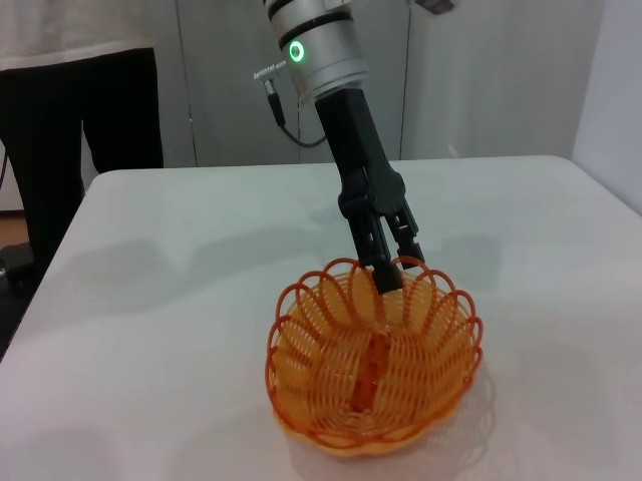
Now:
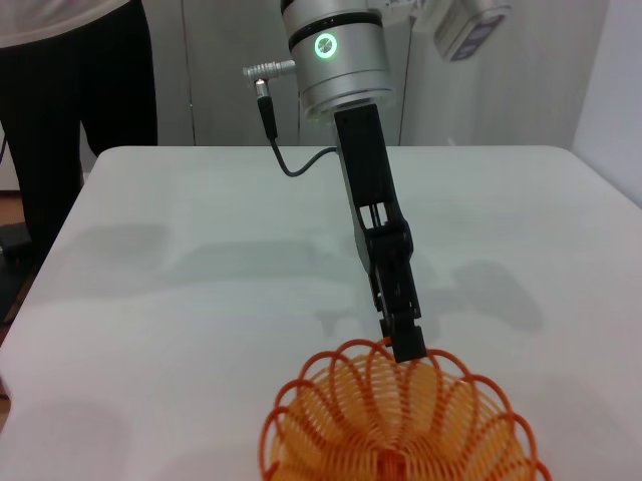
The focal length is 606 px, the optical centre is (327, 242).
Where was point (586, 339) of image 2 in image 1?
[589, 358]
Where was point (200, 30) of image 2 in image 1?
[198, 48]
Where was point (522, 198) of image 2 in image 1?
[521, 212]
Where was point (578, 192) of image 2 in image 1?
[578, 204]
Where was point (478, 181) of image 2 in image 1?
[477, 196]
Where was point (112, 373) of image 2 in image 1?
[104, 406]
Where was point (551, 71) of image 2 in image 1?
[548, 81]
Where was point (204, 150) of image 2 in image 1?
[199, 171]
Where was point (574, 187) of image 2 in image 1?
[574, 199]
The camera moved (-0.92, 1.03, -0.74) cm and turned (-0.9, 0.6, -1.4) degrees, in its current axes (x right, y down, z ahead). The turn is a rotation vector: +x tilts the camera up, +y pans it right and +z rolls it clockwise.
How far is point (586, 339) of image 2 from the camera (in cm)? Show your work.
Match in image 1: (589, 358)
Lens distortion: small
Corrected for the turn = (589, 358) rotated by (0.9, -0.6, 1.4) degrees = (578, 354)
Parallax in y = 354 - 339 = 15 px
Pixels from centre = 354 - 242 = 112 px
Depth = (focal length · move down - pixels from centre · move ahead) / parallax = (606 · 1.03 - 112 · (-0.74)) / 15 = (624.18 - (-82.88)) / 15 = 707.06 / 15 = 47.1 cm
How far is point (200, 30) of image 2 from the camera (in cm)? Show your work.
Match in image 1: (198, 48)
Lens distortion: small
Corrected for the turn = (198, 48) rotated by (0.9, -0.6, 1.4) degrees = (196, 34)
Parallax in x = 196 - 200 = -4 px, too small to triangulate
Depth ≈ 154.9 cm
